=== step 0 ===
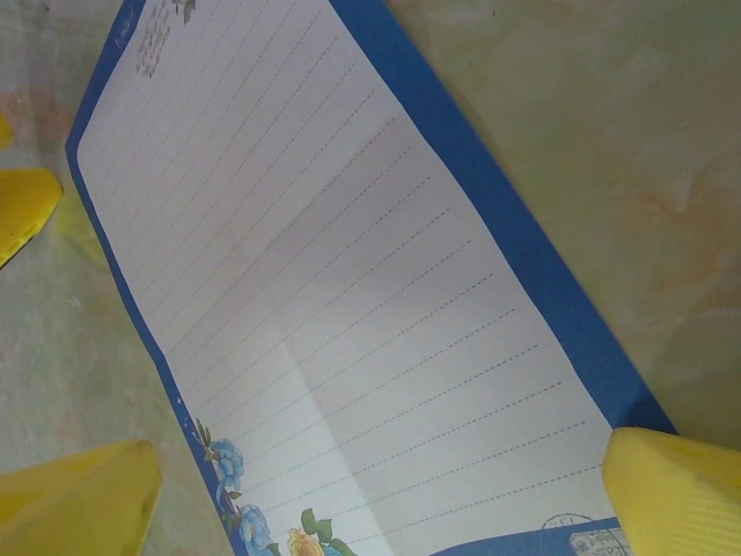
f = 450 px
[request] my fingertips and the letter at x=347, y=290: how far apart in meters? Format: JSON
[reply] {"answer_m": 0.051}
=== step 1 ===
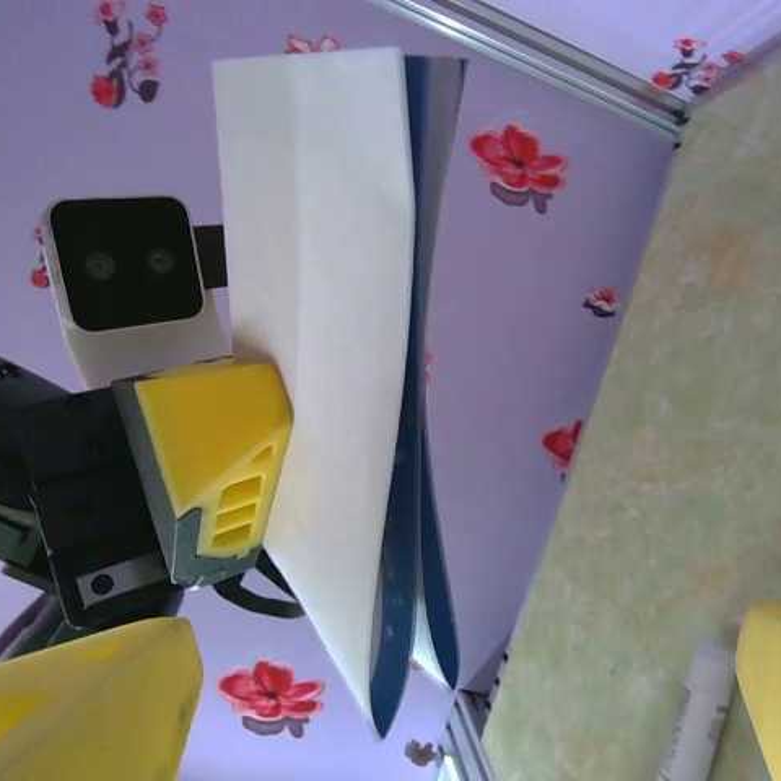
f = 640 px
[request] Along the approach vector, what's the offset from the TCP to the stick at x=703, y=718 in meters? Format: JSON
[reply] {"answer_m": 0.181}
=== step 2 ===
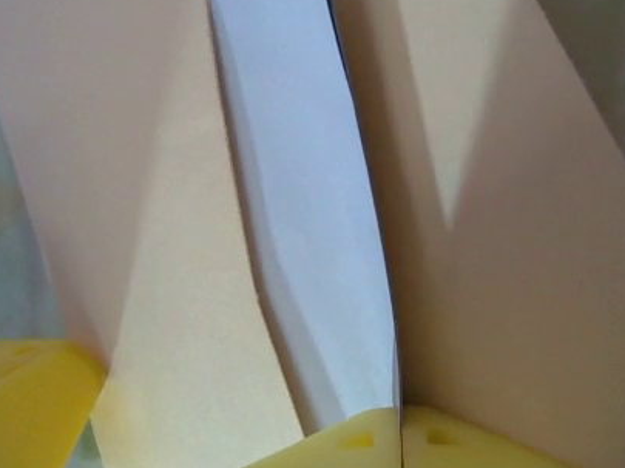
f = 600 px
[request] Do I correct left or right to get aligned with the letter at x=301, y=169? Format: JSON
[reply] {"answer": "left"}
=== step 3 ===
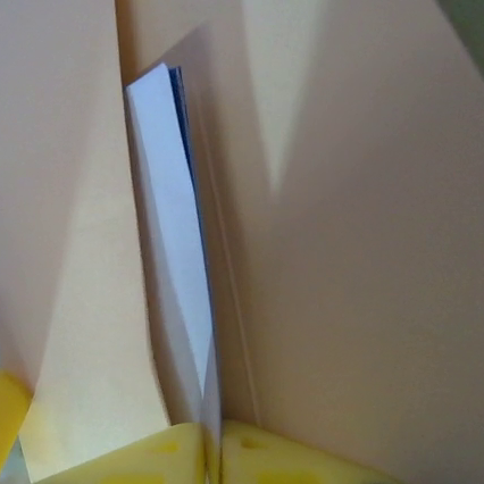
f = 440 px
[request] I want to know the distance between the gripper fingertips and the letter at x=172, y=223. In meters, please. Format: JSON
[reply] {"answer_m": 0.047}
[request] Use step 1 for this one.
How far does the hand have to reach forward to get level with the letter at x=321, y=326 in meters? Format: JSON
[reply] {"answer_m": 0.050}
